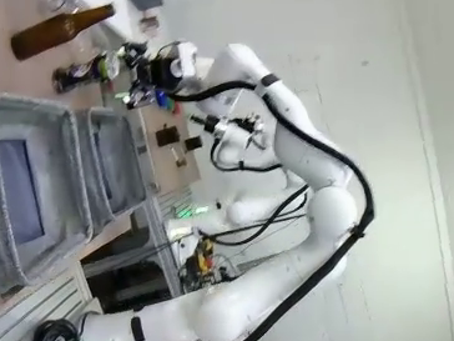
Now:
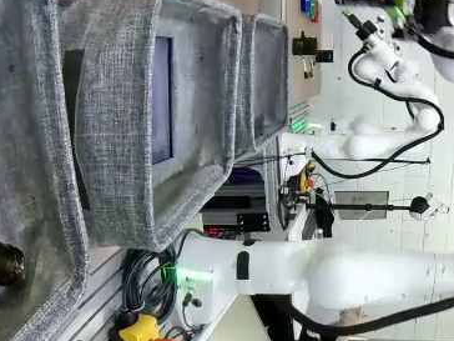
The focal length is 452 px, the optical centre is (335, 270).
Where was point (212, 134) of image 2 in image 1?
[72, 210]
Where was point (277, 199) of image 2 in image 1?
[179, 283]
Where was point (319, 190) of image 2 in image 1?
[223, 268]
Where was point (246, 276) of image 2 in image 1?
[142, 338]
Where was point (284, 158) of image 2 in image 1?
[175, 242]
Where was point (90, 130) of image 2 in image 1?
out of view
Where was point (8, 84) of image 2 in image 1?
out of view
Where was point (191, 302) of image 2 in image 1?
out of view
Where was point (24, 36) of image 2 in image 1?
out of view
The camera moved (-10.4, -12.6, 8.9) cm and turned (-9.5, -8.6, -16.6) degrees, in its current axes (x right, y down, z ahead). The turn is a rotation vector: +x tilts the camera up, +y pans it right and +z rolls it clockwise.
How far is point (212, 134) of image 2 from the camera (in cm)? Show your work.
Same point in image 1: (72, 210)
Lens distortion: too large to triangulate
Depth by eye ≈ 57.5 cm
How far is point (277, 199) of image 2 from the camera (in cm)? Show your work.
Same point in image 1: (179, 283)
Lens distortion: too large to triangulate
Depth by eye ≈ 201.0 cm
